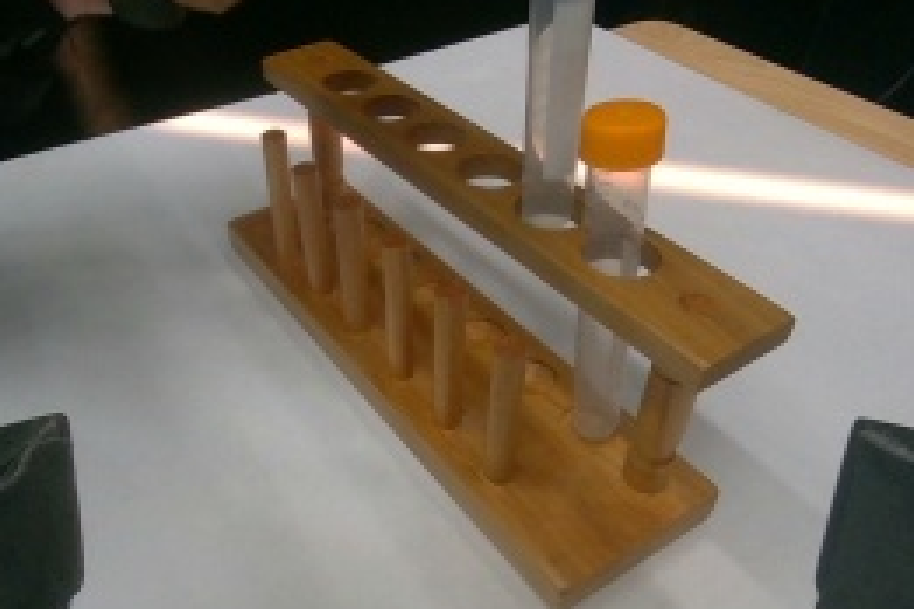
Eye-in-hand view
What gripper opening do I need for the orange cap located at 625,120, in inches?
That'd be about 0.8 in.
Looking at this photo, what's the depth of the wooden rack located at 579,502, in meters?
Looks like 0.243 m.
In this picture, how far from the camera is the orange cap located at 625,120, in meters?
0.188 m.
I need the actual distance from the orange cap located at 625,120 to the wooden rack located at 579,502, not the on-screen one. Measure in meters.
They're about 0.116 m apart.
